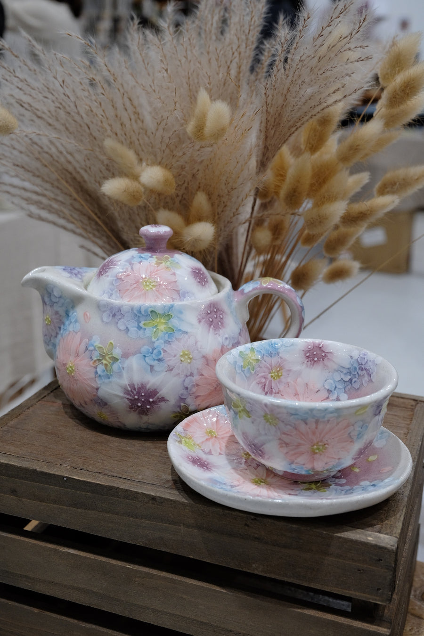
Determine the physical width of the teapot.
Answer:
17.3 centimetres.
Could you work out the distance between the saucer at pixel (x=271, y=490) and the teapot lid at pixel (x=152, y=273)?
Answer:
17.2 centimetres.
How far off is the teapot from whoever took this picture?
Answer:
61.9 centimetres.
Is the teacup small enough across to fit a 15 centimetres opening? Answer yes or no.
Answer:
Yes.
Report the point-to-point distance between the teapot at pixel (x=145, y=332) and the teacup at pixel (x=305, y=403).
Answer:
13.4 centimetres.
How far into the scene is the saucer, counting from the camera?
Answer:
56.0 centimetres.
